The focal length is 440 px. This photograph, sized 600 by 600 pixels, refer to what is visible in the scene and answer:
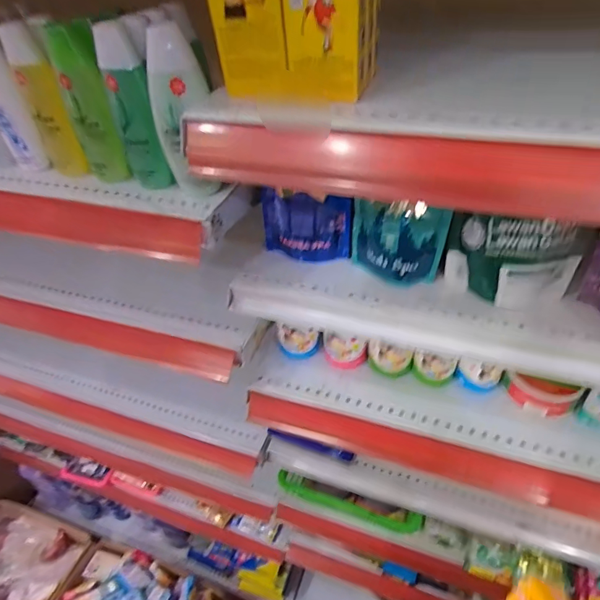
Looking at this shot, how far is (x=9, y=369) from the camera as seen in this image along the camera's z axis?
1.130 m

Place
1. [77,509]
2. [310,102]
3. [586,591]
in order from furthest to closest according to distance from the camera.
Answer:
[77,509] → [586,591] → [310,102]

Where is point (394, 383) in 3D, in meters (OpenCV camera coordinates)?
(0.113, 0.100, 0.523)

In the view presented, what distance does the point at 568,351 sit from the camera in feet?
1.205

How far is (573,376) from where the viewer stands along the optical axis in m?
0.370

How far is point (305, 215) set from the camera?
1.431 feet

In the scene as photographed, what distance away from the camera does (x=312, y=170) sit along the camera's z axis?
398 millimetres

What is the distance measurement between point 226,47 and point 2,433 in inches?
50.93

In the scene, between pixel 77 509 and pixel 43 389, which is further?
pixel 77 509

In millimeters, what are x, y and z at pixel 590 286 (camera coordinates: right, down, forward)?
(251, -11, 380)

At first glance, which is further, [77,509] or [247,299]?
[77,509]

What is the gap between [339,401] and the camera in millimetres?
518

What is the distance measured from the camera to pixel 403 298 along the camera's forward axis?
0.409m

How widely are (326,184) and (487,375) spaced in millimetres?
274

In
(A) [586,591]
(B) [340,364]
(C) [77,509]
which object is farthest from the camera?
(C) [77,509]

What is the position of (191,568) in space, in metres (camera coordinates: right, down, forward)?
(-0.316, 0.780, 1.275)

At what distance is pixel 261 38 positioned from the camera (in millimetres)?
298

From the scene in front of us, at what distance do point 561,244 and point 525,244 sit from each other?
2.7 centimetres

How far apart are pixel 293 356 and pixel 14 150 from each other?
15.17 inches

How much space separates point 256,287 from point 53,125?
24.2 cm

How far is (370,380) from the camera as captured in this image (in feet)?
1.734

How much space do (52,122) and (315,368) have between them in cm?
38.1

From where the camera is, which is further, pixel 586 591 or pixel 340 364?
pixel 586 591
